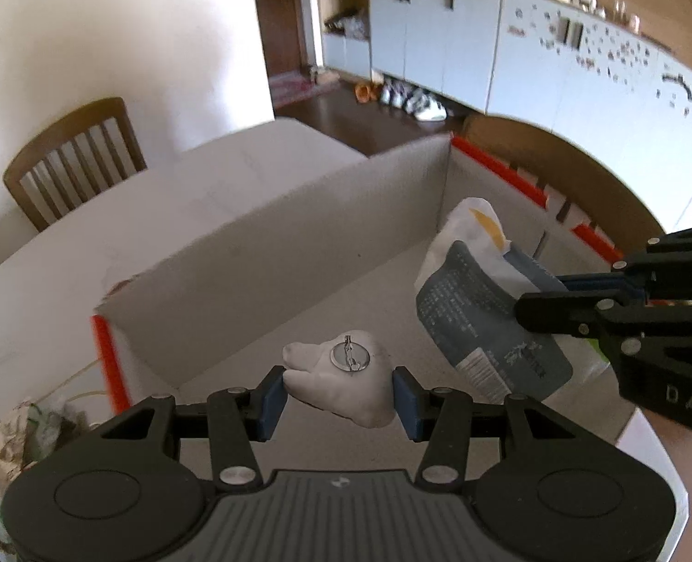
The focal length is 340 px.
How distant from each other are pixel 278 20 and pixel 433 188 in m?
2.918

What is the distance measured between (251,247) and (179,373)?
0.368ft

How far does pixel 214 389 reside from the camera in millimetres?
235

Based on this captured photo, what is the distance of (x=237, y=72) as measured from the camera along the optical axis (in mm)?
1017

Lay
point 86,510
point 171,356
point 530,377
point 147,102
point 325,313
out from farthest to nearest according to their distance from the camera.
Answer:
point 147,102
point 325,313
point 171,356
point 530,377
point 86,510

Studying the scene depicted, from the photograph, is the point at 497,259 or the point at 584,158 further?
the point at 584,158

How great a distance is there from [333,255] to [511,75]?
5.901 ft

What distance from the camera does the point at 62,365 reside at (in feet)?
0.811

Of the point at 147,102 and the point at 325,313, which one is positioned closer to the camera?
the point at 325,313

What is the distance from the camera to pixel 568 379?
0.419 feet

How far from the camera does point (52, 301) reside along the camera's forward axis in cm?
29.5

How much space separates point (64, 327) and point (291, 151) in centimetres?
35.5

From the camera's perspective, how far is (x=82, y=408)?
0.728 feet

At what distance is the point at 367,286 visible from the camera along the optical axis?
0.288 m

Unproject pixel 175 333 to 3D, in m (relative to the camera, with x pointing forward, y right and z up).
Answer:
(0.202, -0.111, -0.033)

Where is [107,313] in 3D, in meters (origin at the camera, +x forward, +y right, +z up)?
(0.158, -0.133, -0.017)

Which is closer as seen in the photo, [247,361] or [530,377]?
[530,377]

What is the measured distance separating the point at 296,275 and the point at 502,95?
1873 mm

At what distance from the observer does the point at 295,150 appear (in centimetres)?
43.5

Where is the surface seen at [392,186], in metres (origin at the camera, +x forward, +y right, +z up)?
(0.245, 0.034, 0.070)

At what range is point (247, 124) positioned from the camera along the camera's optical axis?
1.187 m

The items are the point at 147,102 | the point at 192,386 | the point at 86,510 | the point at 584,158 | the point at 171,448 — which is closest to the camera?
the point at 86,510

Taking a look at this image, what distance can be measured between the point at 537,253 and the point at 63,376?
0.430 metres
